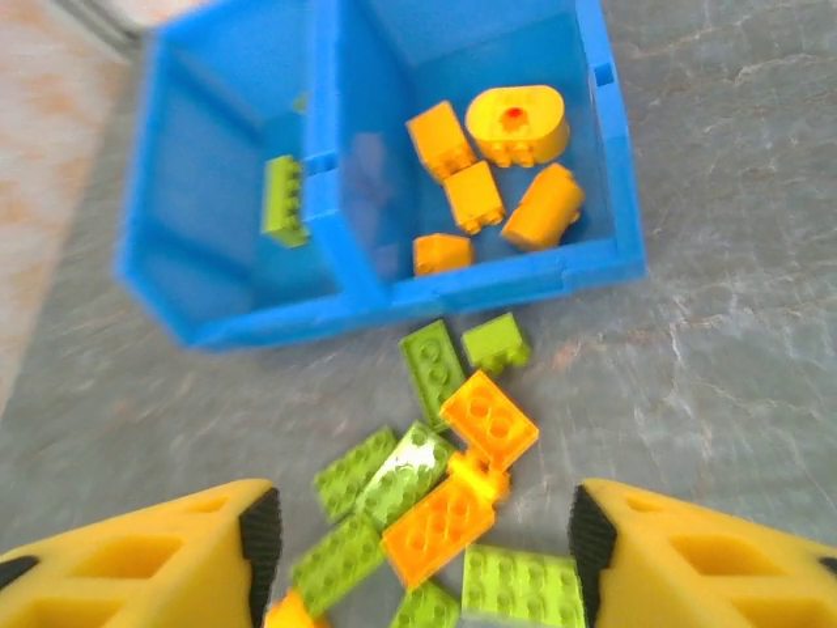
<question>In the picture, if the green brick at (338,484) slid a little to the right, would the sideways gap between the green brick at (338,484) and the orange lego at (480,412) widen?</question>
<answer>No.</answer>
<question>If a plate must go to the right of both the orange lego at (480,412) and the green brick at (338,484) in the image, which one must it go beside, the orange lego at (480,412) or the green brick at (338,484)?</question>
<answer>The orange lego.</answer>
